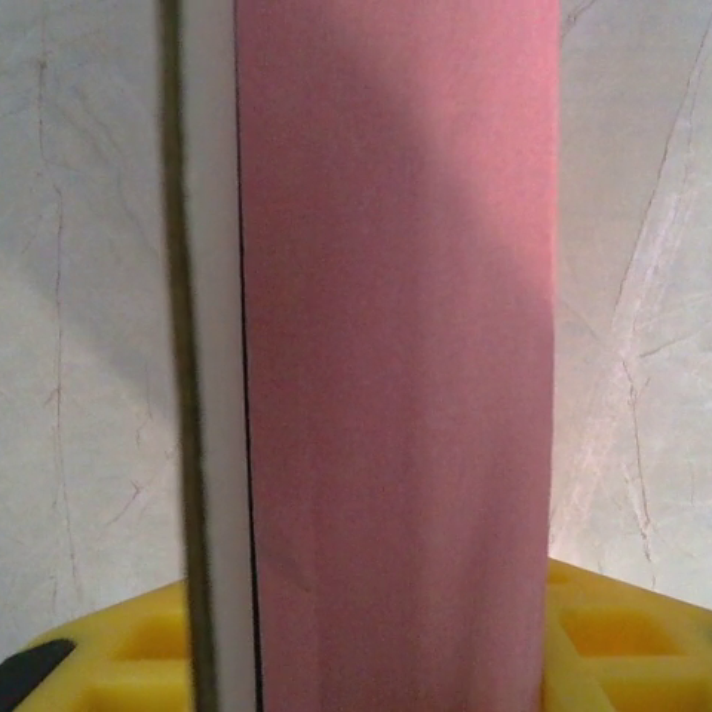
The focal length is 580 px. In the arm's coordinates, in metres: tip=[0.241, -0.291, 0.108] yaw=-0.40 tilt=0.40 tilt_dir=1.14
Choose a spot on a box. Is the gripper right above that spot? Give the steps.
Box: pixel (396, 325)
Going straight down, the gripper lands at: (392, 578)
Gap right in the image ≈ 0.000 m
Gap up in the image ≈ 0.040 m
Image right, in the arm's axes = (cos(yaw), sin(yaw)) = (cos(-0.40), sin(-0.40)) = (0.921, -0.389)
Image up, in the arm's axes = (-sin(yaw), cos(yaw)) = (0.389, 0.921)
Move = gap right · image right + gap up · image up = 0.000 · (0.921, -0.389) + 0.040 · (0.389, 0.921) = (0.016, 0.037) m
New position = tip + move = (0.241, -0.291) + (0.016, 0.037) = (0.257, -0.254) m
Distance to move = √(0.016² + 0.037²) = 0.040 m
Lined up (within 0.02 m)? 0.040 ≥ 0.02, so no
